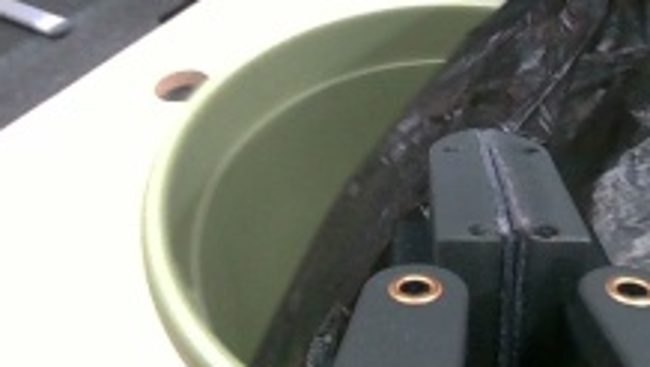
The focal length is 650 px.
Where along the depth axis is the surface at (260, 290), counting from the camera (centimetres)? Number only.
28.5
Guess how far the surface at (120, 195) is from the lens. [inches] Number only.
19.7
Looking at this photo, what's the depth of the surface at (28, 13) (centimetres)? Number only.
191.5
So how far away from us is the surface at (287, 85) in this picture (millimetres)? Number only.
285
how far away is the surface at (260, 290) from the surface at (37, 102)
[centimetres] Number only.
155.4
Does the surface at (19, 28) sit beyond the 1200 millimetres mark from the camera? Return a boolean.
True
